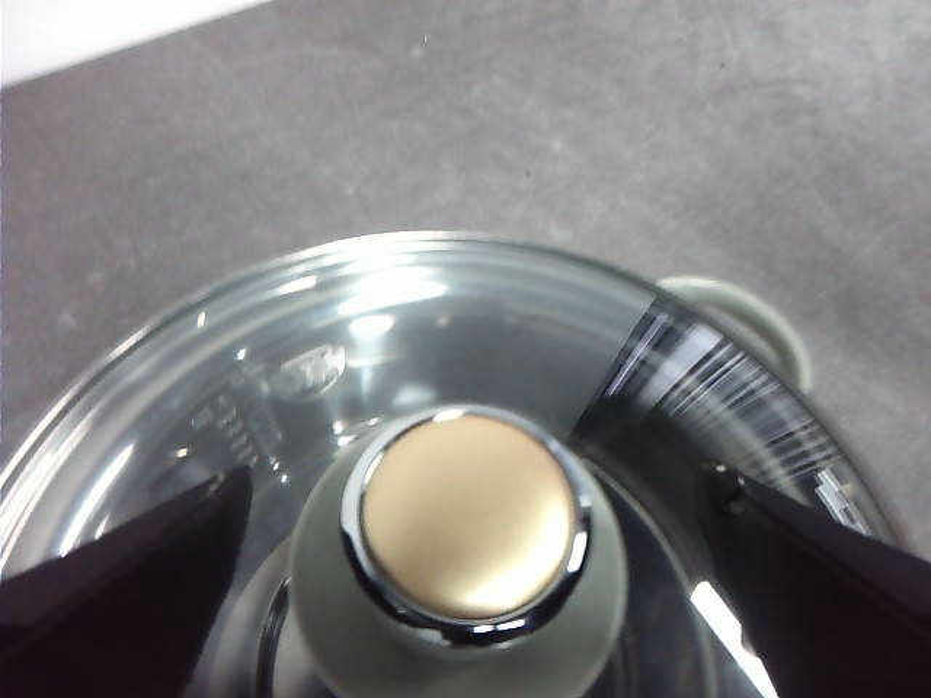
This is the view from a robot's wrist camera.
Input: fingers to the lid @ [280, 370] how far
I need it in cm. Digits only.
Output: 11.1
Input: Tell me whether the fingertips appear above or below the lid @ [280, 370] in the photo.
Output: below
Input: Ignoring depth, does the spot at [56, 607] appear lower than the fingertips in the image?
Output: yes
